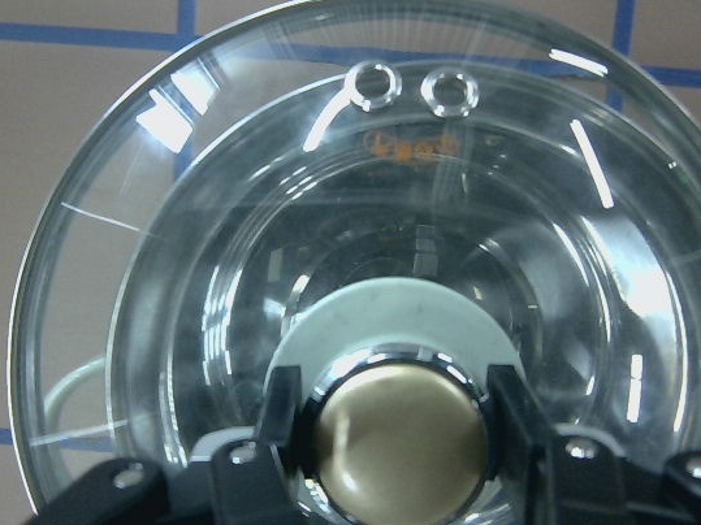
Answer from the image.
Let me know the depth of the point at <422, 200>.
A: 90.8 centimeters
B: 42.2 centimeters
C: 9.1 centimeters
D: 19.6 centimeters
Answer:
D
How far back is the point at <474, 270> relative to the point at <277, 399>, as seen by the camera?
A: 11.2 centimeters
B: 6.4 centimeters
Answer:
B
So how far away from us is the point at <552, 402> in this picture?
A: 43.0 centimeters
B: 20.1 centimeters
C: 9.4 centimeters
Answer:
B
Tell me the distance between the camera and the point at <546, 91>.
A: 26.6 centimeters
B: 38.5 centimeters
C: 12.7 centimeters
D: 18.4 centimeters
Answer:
D
